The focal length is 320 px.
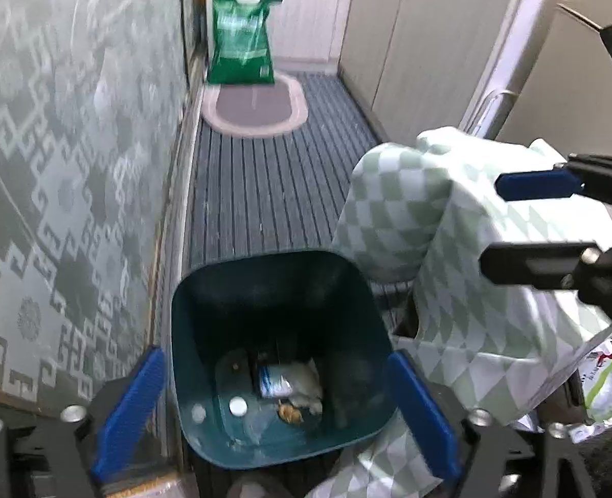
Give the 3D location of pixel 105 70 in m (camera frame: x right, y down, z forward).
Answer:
(-0.212, -0.201, 0.250)

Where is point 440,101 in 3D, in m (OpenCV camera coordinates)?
(0.329, -0.354, 0.644)

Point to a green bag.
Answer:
[244, 37]

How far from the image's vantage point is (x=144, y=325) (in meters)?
0.397

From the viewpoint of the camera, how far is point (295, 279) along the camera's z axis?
399mm

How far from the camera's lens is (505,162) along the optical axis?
25.5 cm

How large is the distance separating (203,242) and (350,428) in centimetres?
50.4

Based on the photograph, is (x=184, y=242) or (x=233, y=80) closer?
(x=184, y=242)

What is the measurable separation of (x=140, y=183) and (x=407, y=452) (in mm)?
478

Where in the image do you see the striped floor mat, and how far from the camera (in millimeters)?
(267, 172), 851 millimeters

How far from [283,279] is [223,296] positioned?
0.260 feet

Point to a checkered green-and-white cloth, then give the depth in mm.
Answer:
(431, 244), 296 mm

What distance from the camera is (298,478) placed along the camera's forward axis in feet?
1.440

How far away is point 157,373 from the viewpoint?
0.098 metres

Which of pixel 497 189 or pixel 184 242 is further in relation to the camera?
pixel 184 242

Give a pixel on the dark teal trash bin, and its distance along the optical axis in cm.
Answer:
(277, 362), 53.8 cm

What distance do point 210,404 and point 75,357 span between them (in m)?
0.311

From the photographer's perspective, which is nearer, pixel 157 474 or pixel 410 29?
pixel 157 474

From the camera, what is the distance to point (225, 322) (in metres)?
0.442

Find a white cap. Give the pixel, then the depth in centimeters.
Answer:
(238,406), 48.8 centimeters

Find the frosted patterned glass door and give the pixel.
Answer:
(12,157)

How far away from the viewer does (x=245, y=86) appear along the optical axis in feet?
3.707

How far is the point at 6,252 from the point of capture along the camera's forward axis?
0.403 feet
